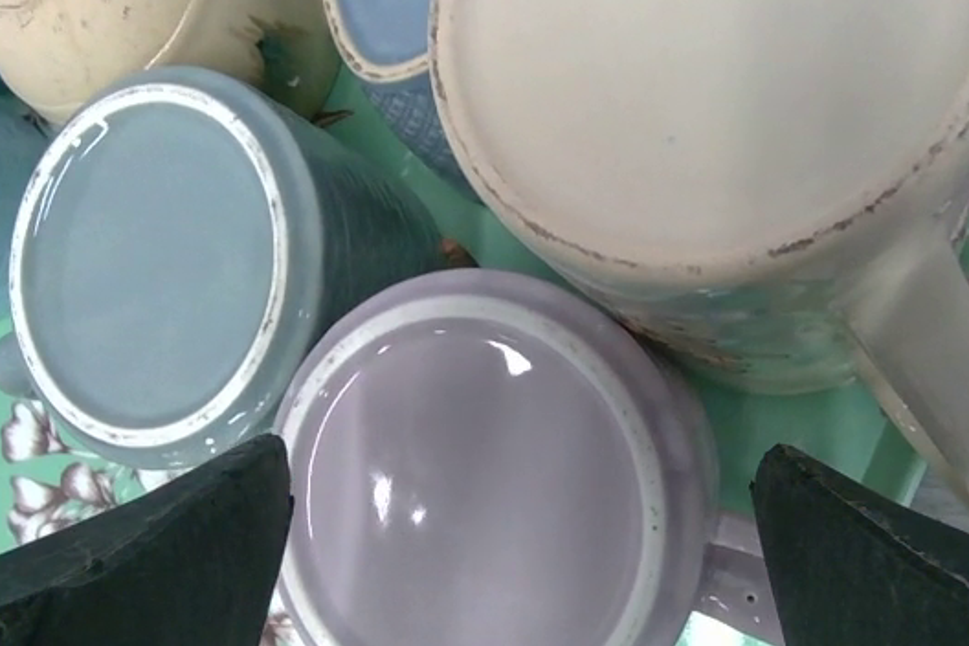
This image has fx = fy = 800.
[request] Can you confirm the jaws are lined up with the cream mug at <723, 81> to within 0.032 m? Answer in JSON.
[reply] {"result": false}
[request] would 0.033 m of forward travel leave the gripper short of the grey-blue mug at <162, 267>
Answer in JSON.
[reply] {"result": true}
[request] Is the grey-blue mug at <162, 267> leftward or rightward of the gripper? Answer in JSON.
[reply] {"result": "left"}
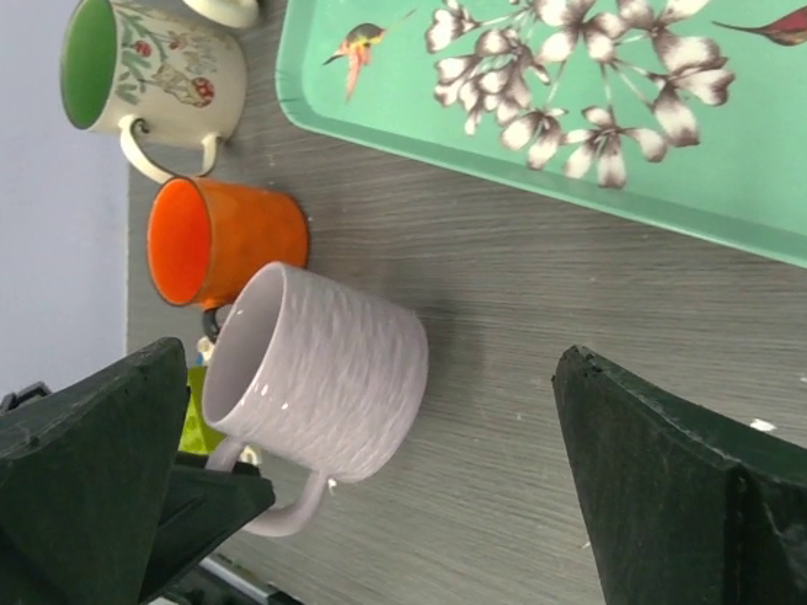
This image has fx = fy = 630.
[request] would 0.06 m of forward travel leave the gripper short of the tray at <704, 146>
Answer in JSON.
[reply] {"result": true}
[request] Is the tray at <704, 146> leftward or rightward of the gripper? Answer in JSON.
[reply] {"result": "right"}
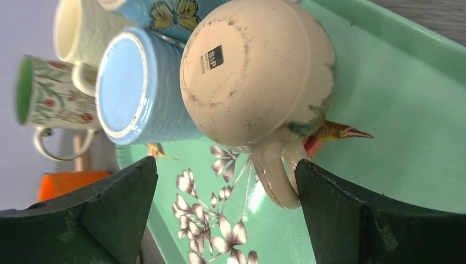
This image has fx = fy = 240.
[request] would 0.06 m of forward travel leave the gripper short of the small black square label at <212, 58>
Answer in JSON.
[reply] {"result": false}
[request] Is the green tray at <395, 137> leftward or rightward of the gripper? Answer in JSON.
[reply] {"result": "right"}
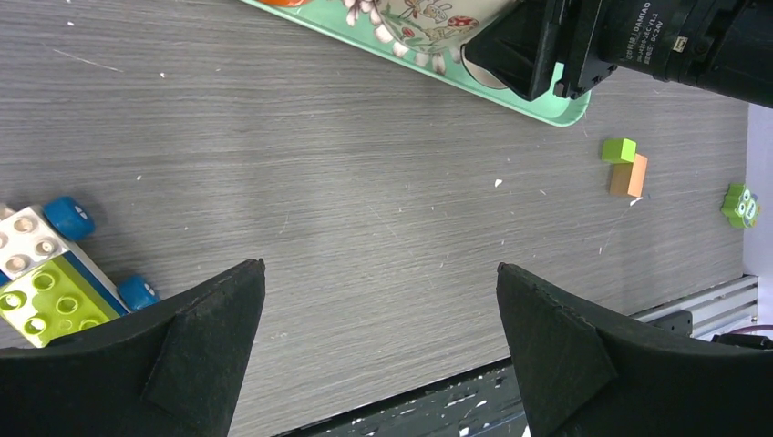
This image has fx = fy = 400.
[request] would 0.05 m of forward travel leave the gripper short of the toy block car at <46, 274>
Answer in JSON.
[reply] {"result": false}
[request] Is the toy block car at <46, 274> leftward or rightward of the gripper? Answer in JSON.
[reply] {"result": "left"}
